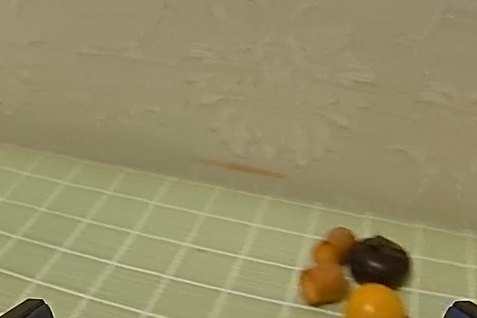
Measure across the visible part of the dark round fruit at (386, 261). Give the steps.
Real size: about 4.0 cm
Edges: (348, 255), (410, 266)
Size in the image = sqrt((410 - 348)^2 + (266 - 255)^2) = 63 px
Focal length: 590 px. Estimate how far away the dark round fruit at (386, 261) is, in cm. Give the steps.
Distance = focal length * real size / size in the image = 590 * 4.0 / 63 = 37.5 cm
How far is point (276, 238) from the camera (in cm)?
39.7
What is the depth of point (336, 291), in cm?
34.1
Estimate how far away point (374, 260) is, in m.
0.351
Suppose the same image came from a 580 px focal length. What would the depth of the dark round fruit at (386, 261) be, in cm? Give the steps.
Distance = focal length * real size / size in the image = 580 * 4.0 / 63 = 36.8 cm
